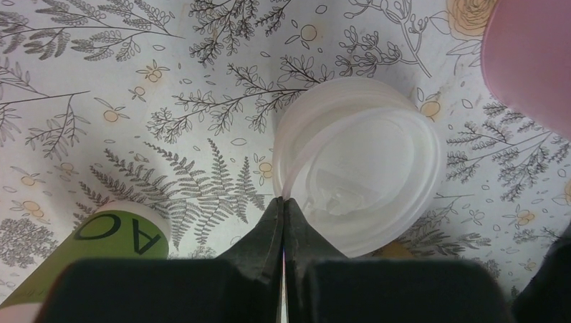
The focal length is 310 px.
Operator: In terms of depth, which comes first from the camera: pixel [266, 250] or pixel [294, 206]?
Robot: Between pixel [266, 250] and pixel [294, 206], the one that comes first in depth is pixel [266, 250].
Operator: Tell me whether pixel [40, 42] is closer to the camera than pixel [117, 320]. Write 1 for yes and 0 for no.
Robot: 0
Operator: How far away does pixel [557, 242] sit from the point where this was shot?
Robot: The distance between the lens and pixel [557, 242] is 10.7 in.
Operator: Find the depth of pixel [42, 150].
Robot: The estimated depth of pixel [42, 150] from the camera is 8.2 in.
Operator: How much is the distance from pixel [117, 320] to pixel [294, 206]?
Robot: Pixel [117, 320] and pixel [294, 206] sit about 3.9 in from each other.
